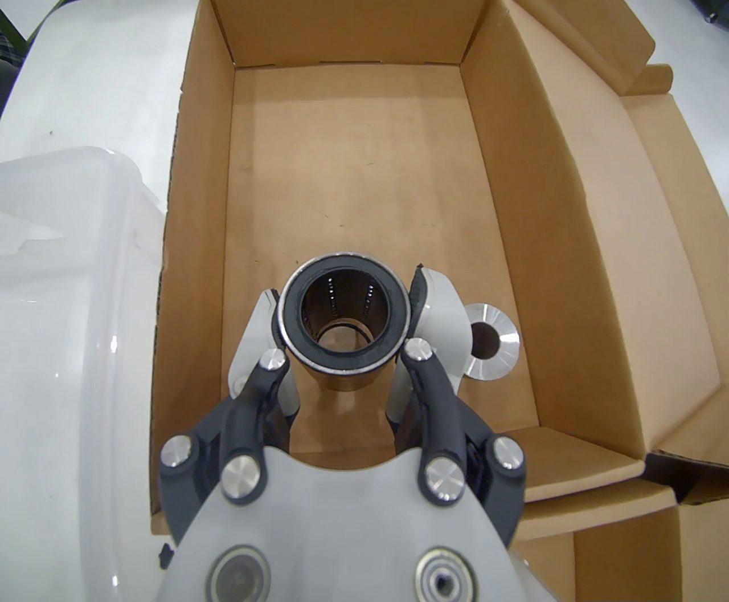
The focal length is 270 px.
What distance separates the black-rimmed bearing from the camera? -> 10.0 cm
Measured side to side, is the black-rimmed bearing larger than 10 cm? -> No
